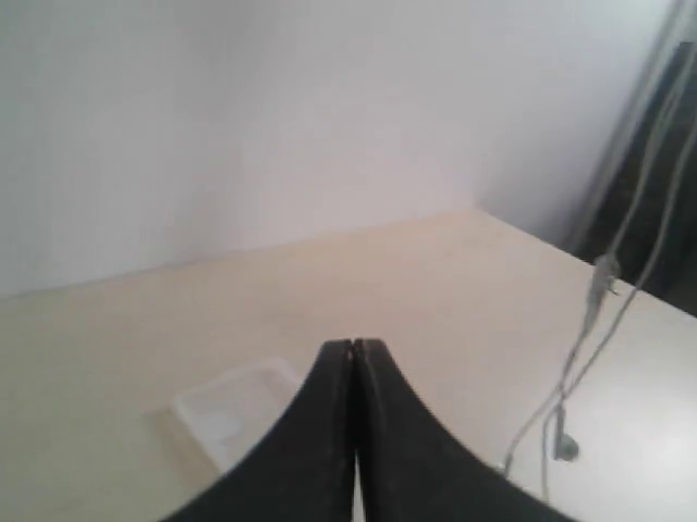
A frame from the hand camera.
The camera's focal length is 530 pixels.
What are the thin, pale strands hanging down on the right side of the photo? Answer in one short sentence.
They look like cables or cords.
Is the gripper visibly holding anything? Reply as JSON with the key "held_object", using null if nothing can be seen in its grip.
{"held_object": null}
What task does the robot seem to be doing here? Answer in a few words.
Possibly reaching over a tabletop; the task is unclear
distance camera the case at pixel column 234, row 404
0.497 m
